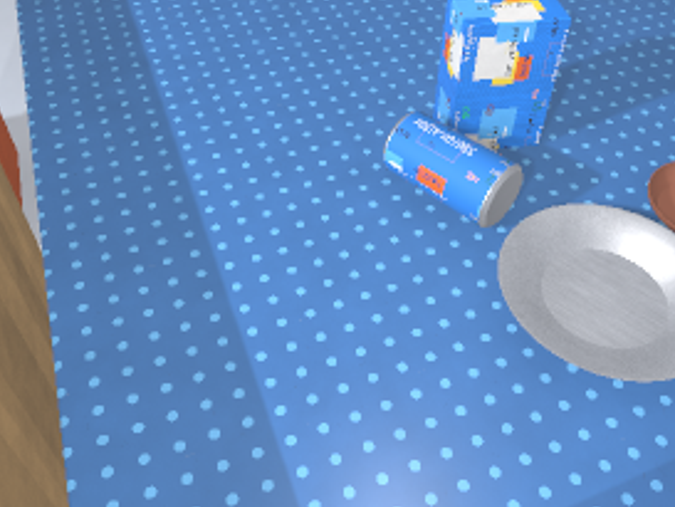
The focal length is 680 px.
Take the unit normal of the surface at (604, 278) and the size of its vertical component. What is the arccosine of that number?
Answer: About 0 degrees
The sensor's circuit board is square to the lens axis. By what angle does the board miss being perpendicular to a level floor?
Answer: About 49 degrees
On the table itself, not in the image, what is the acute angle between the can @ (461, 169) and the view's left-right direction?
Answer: About 44 degrees
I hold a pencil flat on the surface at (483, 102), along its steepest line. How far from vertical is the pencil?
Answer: About 0 degrees
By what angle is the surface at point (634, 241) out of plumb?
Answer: About 64 degrees
